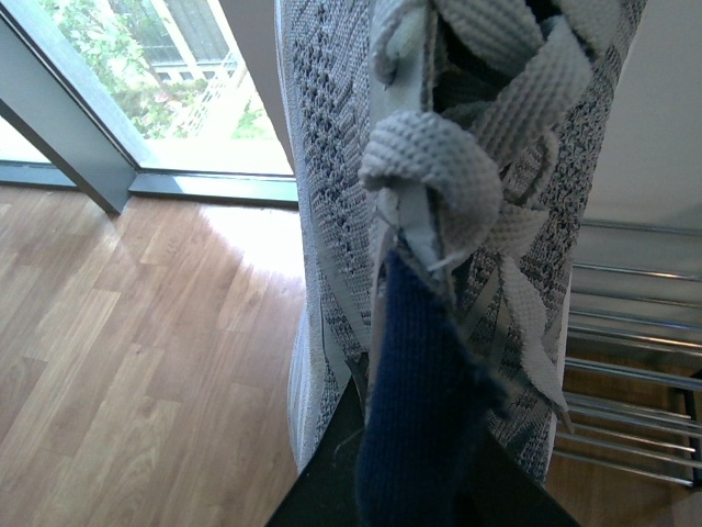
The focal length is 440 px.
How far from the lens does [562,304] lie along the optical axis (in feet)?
0.33

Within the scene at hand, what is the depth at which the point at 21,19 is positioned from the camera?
38.47 inches

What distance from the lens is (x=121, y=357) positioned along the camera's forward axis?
1030mm

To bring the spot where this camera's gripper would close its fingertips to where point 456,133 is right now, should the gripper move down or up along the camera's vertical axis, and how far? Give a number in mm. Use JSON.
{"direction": "up", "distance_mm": 41}

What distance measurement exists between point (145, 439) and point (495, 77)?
3.344 feet

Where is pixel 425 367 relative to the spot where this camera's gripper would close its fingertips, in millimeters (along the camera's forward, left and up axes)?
(-41, -1, 8)

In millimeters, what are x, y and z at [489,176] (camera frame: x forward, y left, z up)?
(63, -20, 13)

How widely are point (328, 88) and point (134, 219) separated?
139.2 cm

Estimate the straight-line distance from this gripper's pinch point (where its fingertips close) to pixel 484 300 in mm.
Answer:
28

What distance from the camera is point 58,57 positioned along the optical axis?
1.06 meters

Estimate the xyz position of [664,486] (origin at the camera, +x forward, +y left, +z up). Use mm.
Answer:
(724, -523, -362)

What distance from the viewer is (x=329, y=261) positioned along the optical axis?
0.09 metres

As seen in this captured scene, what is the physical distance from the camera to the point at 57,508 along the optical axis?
0.86m

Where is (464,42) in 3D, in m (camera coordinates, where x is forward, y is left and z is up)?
(0.066, -0.017, 0.035)

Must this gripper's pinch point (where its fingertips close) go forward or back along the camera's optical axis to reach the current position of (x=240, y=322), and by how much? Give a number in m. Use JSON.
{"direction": "forward", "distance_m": 0.931}

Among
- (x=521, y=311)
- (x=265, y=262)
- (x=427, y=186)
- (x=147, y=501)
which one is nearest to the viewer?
(x=427, y=186)

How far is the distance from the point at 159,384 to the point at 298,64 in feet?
3.33

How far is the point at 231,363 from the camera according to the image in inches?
38.23

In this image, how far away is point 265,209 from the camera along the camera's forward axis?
1.24 metres

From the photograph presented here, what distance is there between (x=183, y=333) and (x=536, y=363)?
3.453 ft

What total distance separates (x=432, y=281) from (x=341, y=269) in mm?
32

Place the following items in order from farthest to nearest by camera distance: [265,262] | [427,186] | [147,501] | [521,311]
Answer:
[265,262] > [147,501] > [521,311] > [427,186]

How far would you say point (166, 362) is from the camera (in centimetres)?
100.2

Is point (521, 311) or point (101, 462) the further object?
point (101, 462)

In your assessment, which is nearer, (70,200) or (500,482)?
(500,482)

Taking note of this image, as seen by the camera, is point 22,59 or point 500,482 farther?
point 22,59

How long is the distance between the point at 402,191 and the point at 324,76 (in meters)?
0.04
